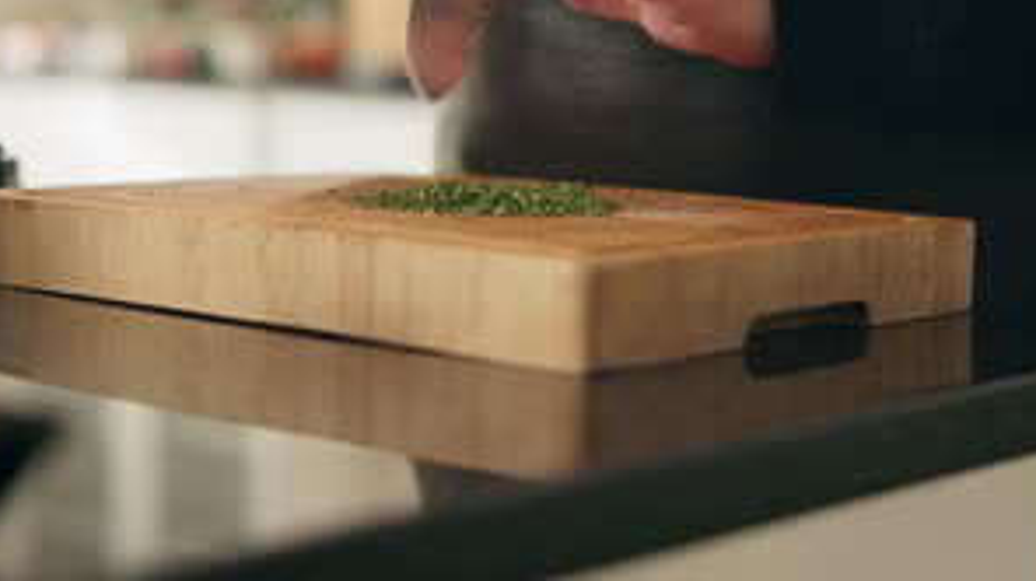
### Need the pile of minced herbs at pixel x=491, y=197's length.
At full length, the pile of minced herbs at pixel x=491, y=197 measures close to 108 millimetres.

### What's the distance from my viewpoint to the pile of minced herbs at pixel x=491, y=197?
Looking through the camera, the pile of minced herbs at pixel x=491, y=197 is about 1116 millimetres away.

